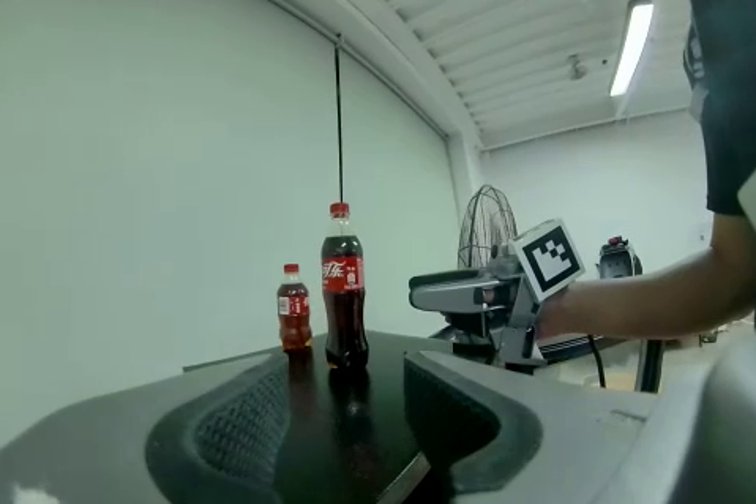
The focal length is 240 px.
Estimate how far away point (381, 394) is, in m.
0.24
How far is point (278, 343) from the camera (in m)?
0.80
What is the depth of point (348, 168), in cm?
117.4
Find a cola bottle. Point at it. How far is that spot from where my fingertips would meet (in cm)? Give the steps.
Where the fingertips would meet: at (367, 346), depth ≈ 11.0 cm
Cola bottle: at (341, 248), depth ≈ 32.0 cm
Ahead = object depth - fingertip depth = 32.0 - 11.0 = 21.0 cm
Right of the fingertips ≈ -2.1 cm
Down from the fingertips ≈ -3.8 cm
Straight-line distance = √(ahead² + right² + down²) = √(21.0² + (-2.1)² + (-3.8)²) = 21.4 cm
